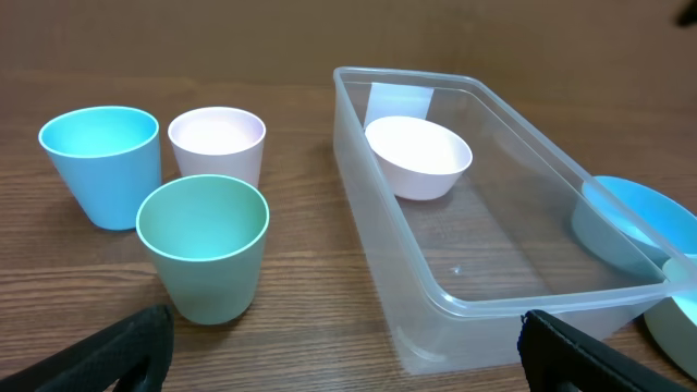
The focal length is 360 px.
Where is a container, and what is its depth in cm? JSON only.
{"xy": [477, 257], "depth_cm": 33.9}
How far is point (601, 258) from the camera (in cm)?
27.4
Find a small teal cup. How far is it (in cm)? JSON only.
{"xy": [100, 142], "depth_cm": 29.5}
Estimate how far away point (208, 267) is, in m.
0.193
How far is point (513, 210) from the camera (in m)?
0.372
